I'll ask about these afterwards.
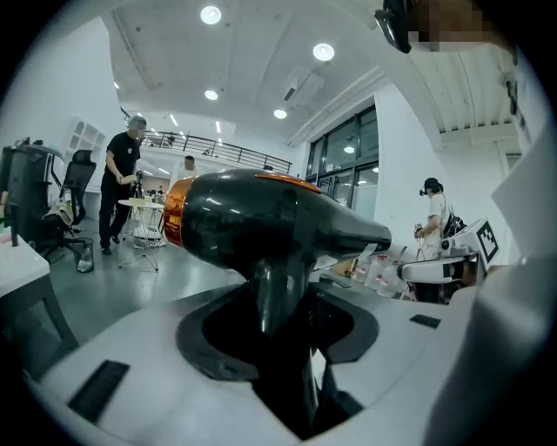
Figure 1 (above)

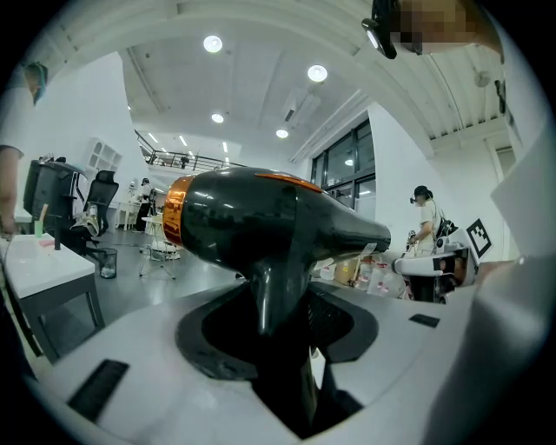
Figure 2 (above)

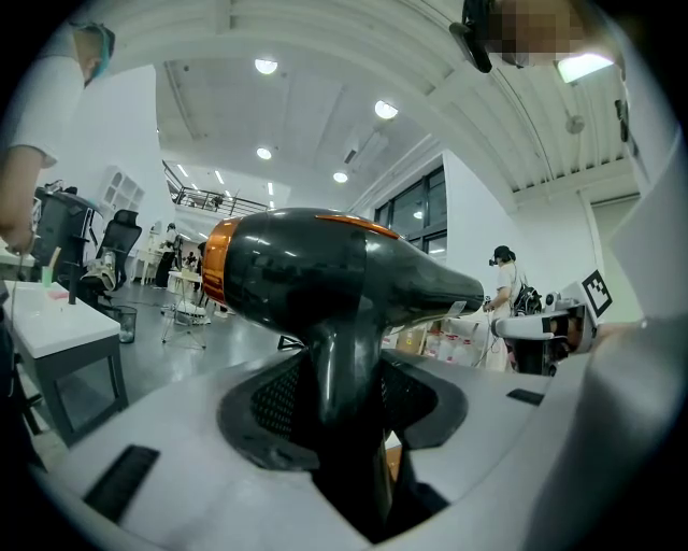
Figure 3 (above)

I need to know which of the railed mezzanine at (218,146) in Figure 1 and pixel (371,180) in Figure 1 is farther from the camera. railed mezzanine at (218,146) in Figure 1
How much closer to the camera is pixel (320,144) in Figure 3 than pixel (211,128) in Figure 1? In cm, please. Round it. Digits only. 112
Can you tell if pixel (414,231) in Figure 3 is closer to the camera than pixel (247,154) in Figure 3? yep
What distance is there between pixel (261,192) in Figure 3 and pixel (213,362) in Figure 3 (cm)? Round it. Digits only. 840
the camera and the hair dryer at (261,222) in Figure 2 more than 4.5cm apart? yep
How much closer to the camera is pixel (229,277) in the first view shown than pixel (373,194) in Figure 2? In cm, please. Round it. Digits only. 154
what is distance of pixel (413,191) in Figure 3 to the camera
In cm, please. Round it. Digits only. 466
